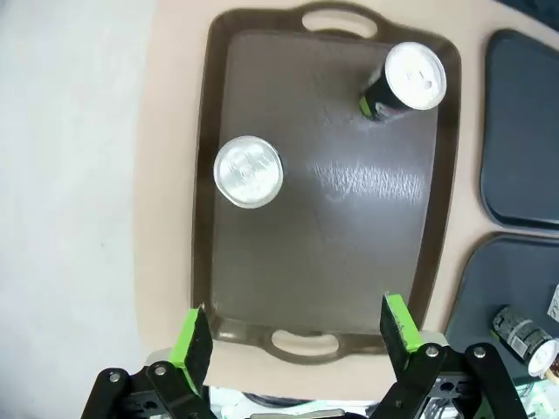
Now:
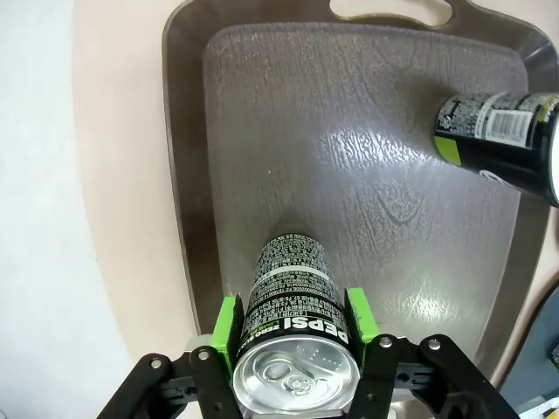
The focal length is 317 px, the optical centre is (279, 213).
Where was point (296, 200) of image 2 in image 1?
[270, 132]
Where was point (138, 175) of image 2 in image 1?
[177, 107]
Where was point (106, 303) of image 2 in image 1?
[128, 198]
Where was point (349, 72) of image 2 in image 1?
[310, 61]
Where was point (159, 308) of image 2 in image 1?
[167, 203]
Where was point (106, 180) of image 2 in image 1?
[154, 108]
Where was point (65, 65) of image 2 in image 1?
[143, 37]
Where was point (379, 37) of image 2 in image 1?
[330, 43]
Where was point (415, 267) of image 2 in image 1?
[347, 191]
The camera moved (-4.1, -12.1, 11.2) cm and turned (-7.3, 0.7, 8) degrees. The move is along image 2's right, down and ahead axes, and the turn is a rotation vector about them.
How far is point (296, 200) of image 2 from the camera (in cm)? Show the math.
In image 1: (270, 132)
Lens distortion: small
Without the rotation = (270, 132) rotated by (7.3, -0.7, -8) degrees = (251, 90)
Shift in y = 90 - 200 = -110 px
Pixels from centre = 90 - 213 = -123 px
Depth = (focal length * move down - pixels from centre * move ahead) / shift = (317 * (-12.1) - (-123) * 11.2) / (-110) = (-3835.7 - (-1377.6)) / (-110) = -2458.1 / (-110) = 22.3 cm
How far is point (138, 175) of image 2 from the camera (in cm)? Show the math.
In image 1: (177, 107)
Lens distortion: too large to triangulate
Estimated depth ≈ 21.3 cm
